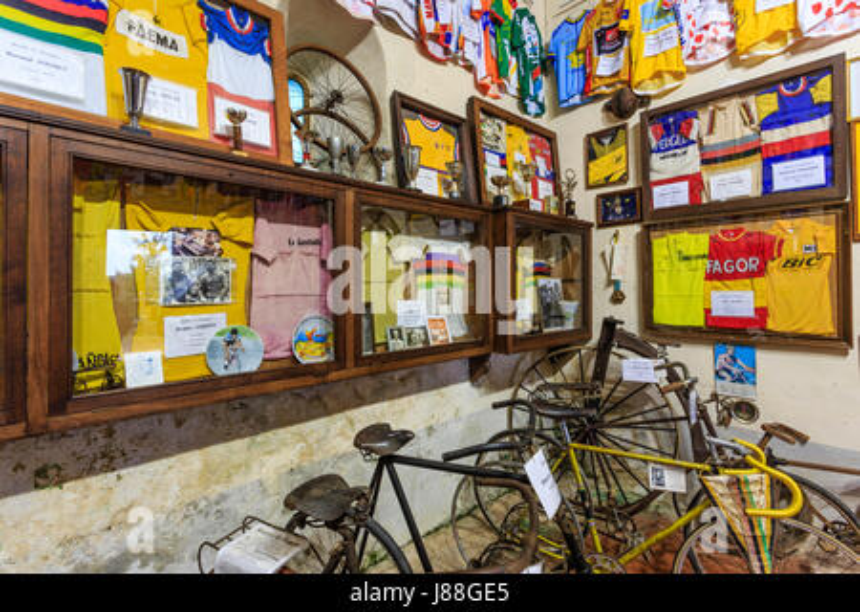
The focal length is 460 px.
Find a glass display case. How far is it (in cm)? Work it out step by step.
Location: (752, 278)
Edge pixels: (645, 284), (849, 274)
Size in pixels = sqrt((849 - 645)^2 + (284 - 274)^2) = 204 px
Real size: about 110.8 cm
Depth = focal length * real size / size in pixels = 460 * 110.8 / 204 = 249.8 cm
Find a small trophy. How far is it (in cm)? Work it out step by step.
Location: (134, 96)
Edge pixels: (134, 69), (134, 131)
Size in pixels = 131 - 69 = 62 px
Real size: about 20.3 cm
Depth = focal length * real size / size in pixels = 460 * 20.3 / 62 = 150.6 cm
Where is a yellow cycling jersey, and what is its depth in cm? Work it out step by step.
Location: (188, 215)
Edge pixels: (174, 379), (197, 186)
Size in pixels = sqrt((197 - 174)^2 + (379 - 186)^2) = 194 px
Real size: about 70.7 cm
Depth = focal length * real size / size in pixels = 460 * 70.7 / 194 = 167.6 cm
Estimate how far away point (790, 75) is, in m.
2.331
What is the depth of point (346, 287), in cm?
190.7
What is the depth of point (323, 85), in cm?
241.8
